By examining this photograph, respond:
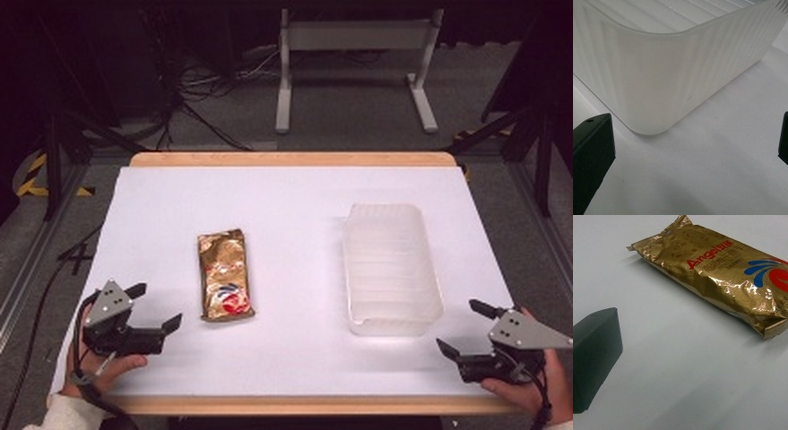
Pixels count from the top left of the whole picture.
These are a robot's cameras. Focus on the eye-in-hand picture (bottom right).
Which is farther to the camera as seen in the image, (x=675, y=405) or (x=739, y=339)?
(x=739, y=339)

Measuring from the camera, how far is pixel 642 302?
0.193 metres

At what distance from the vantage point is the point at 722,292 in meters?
0.164

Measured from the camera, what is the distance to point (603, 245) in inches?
10.50

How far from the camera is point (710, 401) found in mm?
130

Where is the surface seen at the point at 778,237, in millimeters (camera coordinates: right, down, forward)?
(143, -125, 273)

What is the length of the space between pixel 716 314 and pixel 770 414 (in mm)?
92

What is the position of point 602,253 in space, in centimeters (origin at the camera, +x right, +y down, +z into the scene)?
(-9.9, -8.7, 25.2)

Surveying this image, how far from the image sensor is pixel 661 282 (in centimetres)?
21.2

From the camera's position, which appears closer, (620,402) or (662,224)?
(620,402)

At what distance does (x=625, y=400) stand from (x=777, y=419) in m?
0.100

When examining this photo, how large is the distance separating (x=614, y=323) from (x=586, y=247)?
8.66 inches

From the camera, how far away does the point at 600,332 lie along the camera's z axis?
0.257 ft

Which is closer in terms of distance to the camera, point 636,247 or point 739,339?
point 739,339

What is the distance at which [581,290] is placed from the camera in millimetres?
208

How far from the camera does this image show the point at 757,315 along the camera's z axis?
149 mm

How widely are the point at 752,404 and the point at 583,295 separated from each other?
18.4 cm

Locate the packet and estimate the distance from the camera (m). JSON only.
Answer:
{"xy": [727, 272], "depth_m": 0.171}
